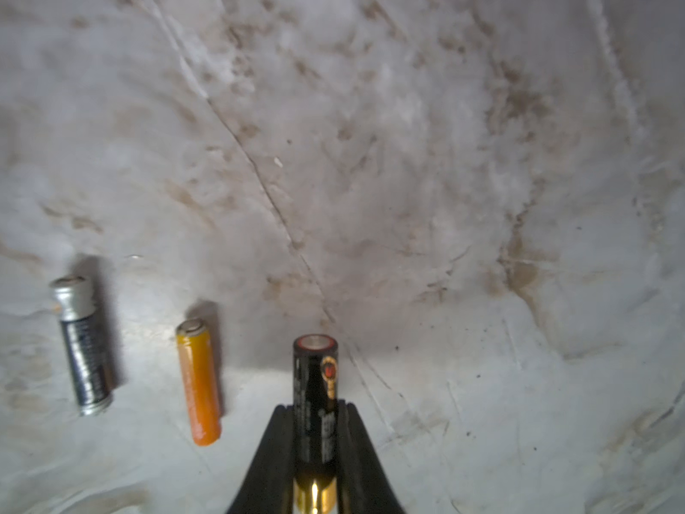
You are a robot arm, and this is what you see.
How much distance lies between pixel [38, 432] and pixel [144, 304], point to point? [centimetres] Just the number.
6.1
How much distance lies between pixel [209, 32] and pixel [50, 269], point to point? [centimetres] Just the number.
8.1
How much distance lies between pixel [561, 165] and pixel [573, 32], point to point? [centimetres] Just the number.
4.0
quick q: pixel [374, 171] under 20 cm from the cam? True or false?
true
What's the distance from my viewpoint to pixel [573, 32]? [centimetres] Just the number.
10.1
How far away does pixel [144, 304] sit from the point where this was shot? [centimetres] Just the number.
9.0
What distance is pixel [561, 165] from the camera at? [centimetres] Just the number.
11.4
